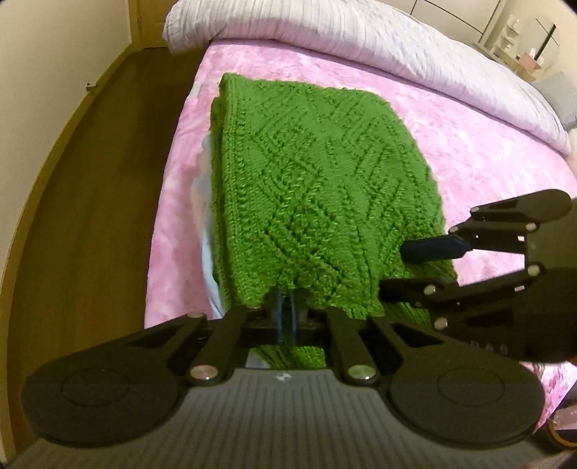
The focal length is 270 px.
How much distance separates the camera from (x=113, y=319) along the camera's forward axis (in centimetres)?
66.1

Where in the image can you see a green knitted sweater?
[317, 187]

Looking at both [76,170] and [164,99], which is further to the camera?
[164,99]

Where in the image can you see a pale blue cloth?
[207, 259]

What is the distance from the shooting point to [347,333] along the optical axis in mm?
80

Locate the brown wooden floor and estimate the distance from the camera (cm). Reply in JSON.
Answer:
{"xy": [90, 202], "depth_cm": 80.9}

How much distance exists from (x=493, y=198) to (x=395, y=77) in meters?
0.411

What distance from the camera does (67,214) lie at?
2.512 feet

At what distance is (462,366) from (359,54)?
0.726m

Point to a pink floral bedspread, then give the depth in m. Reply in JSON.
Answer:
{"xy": [480, 151], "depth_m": 0.524}

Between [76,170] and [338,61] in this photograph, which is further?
[76,170]

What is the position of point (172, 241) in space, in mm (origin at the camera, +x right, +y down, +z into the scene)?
(-118, 11, 268)

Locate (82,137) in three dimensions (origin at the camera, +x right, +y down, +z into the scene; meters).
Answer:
(-0.930, -0.432, 0.932)

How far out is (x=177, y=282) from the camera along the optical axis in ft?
0.814

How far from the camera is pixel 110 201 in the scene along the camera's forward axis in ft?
2.715

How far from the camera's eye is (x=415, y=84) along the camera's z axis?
24.40 inches

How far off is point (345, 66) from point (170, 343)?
677 millimetres

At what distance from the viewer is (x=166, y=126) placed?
1030 millimetres

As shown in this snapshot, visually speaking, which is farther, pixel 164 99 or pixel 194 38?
pixel 164 99

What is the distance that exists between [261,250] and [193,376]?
0.261 ft

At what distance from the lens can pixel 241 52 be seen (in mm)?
484
